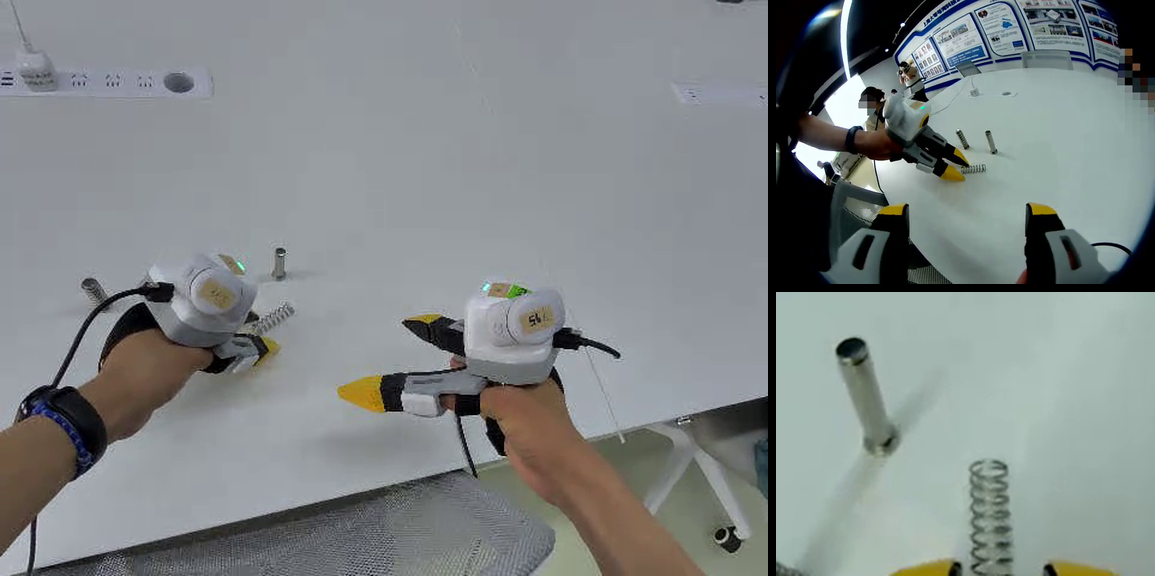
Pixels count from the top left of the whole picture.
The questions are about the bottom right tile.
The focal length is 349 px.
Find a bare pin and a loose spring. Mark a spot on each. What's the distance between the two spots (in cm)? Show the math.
Bare pin: pixel (863, 394), depth ≈ 12.1 cm
Loose spring: pixel (988, 524), depth ≈ 13.3 cm
Difference across the image ≈ 6.9 cm
Depth difference = 13.3 − 12.1 = 1.2 cm
Distance = √(difference across the image² + depth difference²) = √(6.9² + 1.2²) = 7.0 cm
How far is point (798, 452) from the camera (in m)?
0.144
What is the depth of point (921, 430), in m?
0.158
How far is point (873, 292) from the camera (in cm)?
22.6
